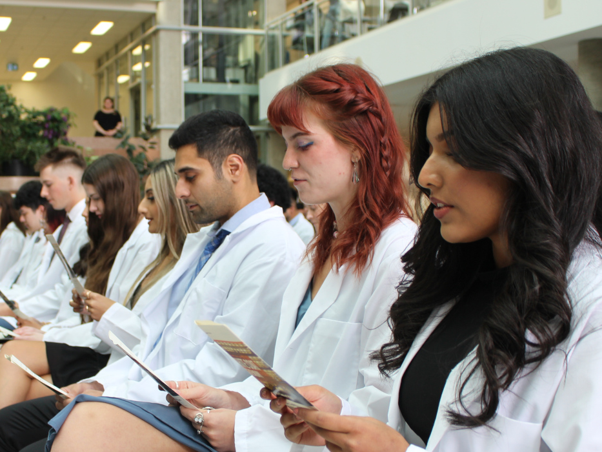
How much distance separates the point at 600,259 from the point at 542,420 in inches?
12.3

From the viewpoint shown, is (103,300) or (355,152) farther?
(103,300)

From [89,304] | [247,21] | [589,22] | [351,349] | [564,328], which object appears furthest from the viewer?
[247,21]

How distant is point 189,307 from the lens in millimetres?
2315

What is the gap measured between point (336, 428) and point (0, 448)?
6.26ft

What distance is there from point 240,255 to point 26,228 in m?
4.80

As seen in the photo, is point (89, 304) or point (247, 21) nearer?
point (89, 304)

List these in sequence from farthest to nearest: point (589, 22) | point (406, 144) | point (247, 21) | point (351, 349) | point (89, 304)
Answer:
point (247, 21) > point (589, 22) > point (89, 304) > point (406, 144) > point (351, 349)

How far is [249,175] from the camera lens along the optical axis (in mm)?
2630

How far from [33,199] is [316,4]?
6340mm

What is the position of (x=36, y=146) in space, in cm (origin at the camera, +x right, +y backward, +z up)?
(-439, -961, 131)

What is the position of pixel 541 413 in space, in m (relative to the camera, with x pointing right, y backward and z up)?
(0.43, -1.06, -0.34)

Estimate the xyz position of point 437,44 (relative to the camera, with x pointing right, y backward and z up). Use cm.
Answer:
(174, -756, 232)

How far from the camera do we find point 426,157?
1.46 m

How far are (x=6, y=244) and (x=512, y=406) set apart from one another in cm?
600

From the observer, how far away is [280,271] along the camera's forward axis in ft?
7.33

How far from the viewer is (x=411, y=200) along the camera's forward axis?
81.9 inches

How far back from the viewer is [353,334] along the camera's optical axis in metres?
1.68

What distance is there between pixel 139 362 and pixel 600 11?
19.3 ft

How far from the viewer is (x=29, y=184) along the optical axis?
5768 millimetres

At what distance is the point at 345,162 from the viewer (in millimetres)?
1825

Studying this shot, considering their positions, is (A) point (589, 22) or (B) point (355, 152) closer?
(B) point (355, 152)

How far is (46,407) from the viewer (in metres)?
2.45
